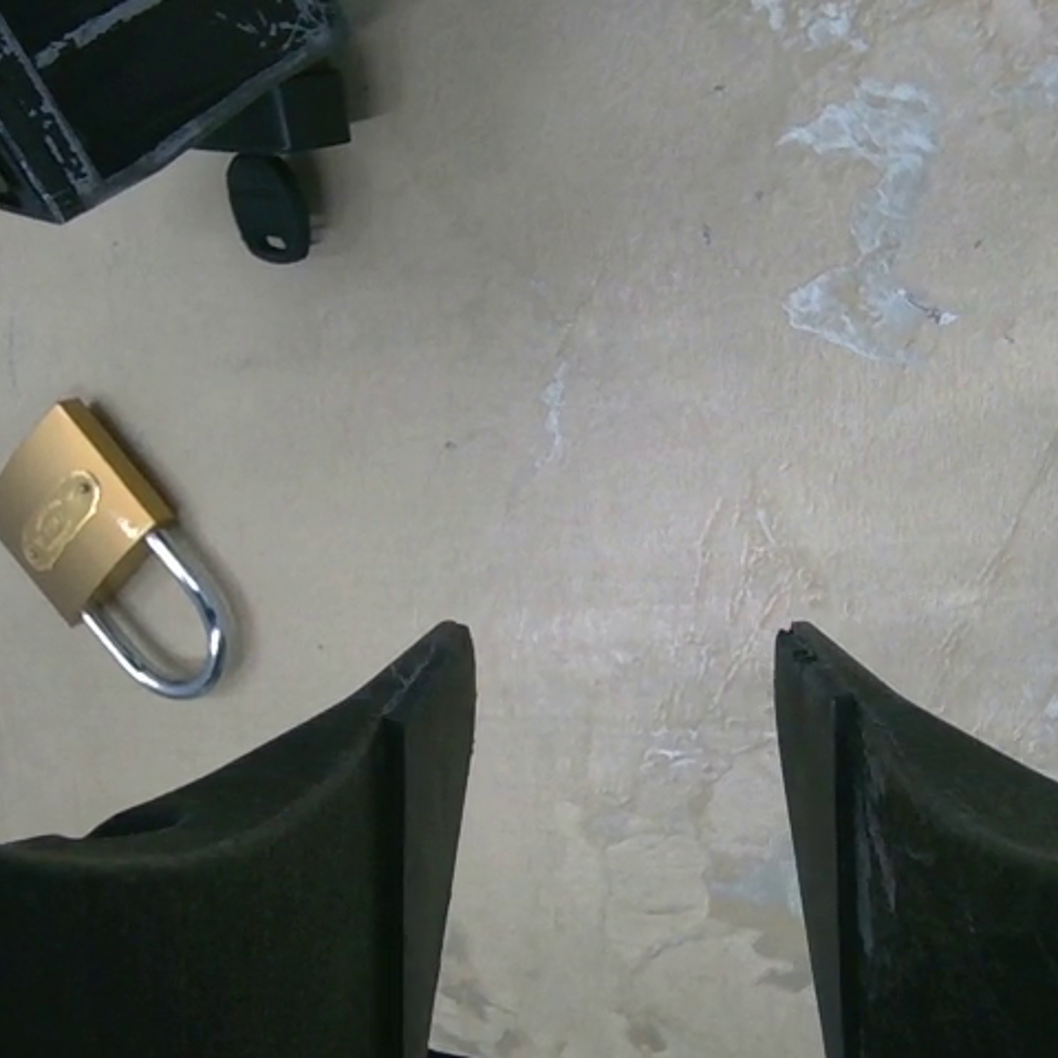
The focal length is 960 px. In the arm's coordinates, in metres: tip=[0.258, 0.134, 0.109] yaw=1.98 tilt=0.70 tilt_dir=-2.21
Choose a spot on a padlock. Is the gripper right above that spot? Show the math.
Padlock: pixel (82, 519)
Where the gripper would land: (788, 494)
Gap right in the image ≈ -0.226 m
Gap up in the image ≈ -0.024 m
Image right, in the arm's axes = (cos(yaw), sin(yaw)) = (cos(1.98), sin(1.98)) = (-0.398, 0.917)
Image up, in the arm's axes = (-sin(yaw), cos(yaw)) = (-0.917, -0.398)
Move = gap right * image right + gap up * image up = -0.226 * (-0.398, 0.917) + (-0.024) * (-0.917, -0.398) = (0.112, -0.198) m
Goal = tip + move = (0.258, 0.134) + (0.112, -0.198) = (0.370, -0.064) m
Length of the move = sqrt(0.112^2 + (-0.198)^2) = 0.227 m
Lined up (within 0.02 m)? 0.227 >= 0.02, so no
